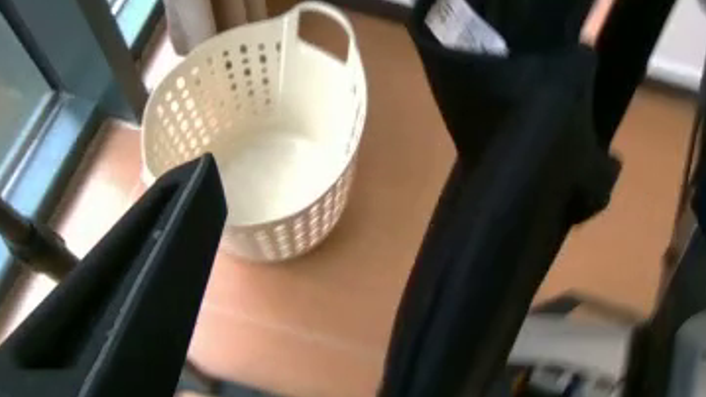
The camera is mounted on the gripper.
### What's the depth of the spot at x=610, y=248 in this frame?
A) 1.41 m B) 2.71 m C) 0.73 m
A

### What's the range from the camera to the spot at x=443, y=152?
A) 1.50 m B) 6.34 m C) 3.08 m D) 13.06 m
A

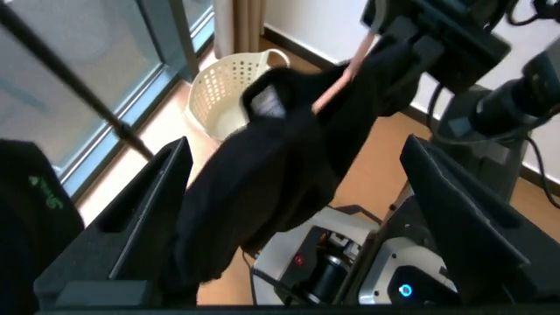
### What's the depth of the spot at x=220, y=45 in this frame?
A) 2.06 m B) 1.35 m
B

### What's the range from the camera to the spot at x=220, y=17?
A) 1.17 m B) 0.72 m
A

